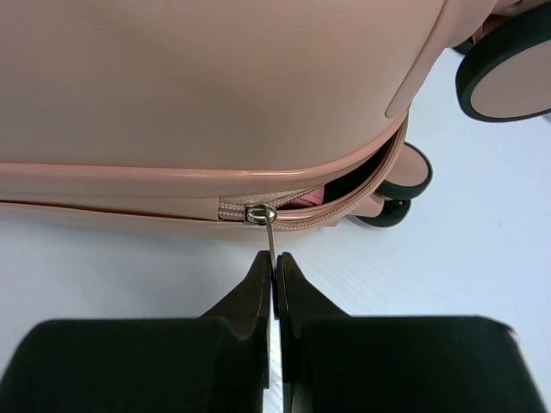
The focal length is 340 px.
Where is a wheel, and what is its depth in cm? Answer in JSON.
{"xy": [397, 208], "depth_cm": 26.1}
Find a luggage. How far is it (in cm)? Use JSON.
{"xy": [170, 77], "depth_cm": 9.4}
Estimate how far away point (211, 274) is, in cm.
25.0
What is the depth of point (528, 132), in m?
0.35
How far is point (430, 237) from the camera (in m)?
0.29
